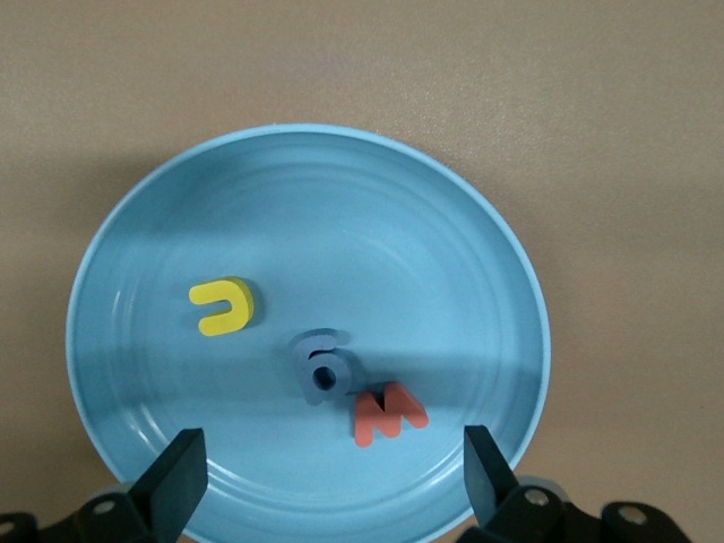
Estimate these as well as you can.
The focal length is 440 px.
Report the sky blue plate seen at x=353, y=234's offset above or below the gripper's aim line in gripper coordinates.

7.3 cm up.

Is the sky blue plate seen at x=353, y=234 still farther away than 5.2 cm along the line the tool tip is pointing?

No.

